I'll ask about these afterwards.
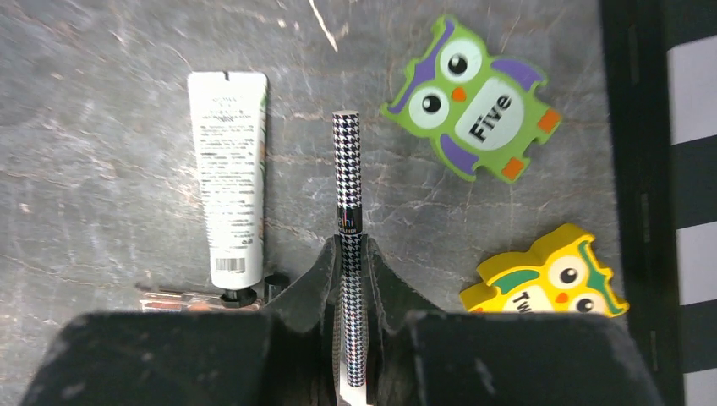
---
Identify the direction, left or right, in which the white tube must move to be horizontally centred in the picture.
right
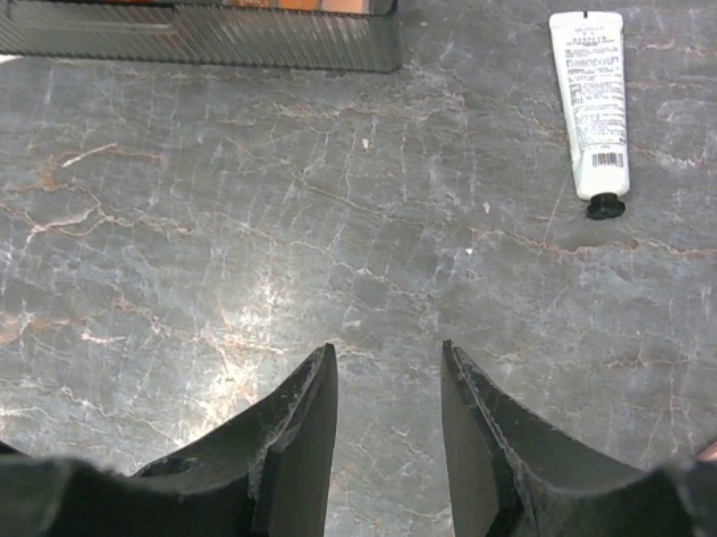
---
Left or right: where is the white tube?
right
